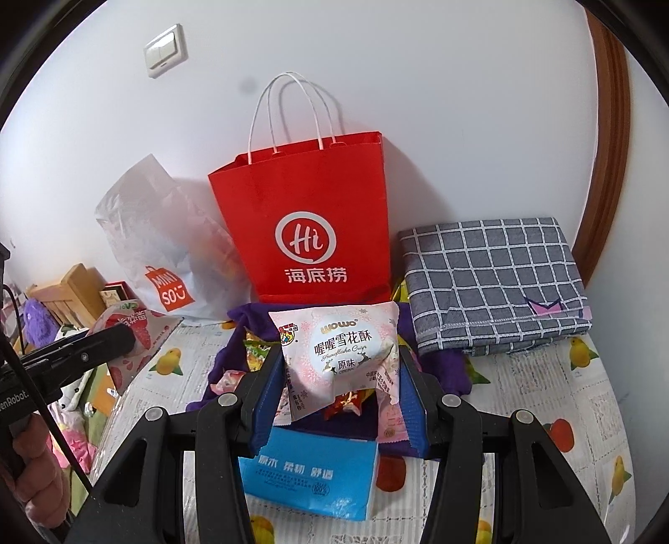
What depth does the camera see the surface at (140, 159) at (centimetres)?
35.9

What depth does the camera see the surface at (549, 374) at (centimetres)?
27.2

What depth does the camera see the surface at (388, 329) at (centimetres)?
11.0

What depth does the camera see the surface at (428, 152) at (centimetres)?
34.9

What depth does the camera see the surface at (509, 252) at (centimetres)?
38.0

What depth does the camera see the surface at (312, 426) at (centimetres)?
28.8

